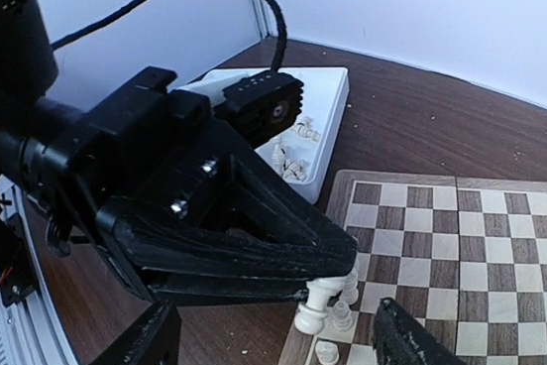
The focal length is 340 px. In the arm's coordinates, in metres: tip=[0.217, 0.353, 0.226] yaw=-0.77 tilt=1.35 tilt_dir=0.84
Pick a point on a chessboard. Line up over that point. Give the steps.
Chessboard: at (478, 256)
Where the gripper would land: below the image
Gap right in the image ≈ 0.159 m
Gap up in the image ≈ 0.104 m
Image right, in the arm's axes = (cos(yaw), sin(yaw)) = (cos(-0.77), sin(-0.77)) = (0.718, -0.696)
Image up, in the arm's axes = (-sin(yaw), cos(yaw)) = (0.696, 0.718)
Move = gap right · image right + gap up · image up = 0.159 · (0.718, -0.696) + 0.104 · (0.696, 0.718) = (0.187, -0.036) m
Target = tip + move = (0.217, 0.353) + (0.187, -0.036) = (0.404, 0.317) m
Length of the move = √(0.187² + (-0.036)²) = 0.190 m
Lined up to begin with (within 0.02 m)? 0.190 ≥ 0.02, so no
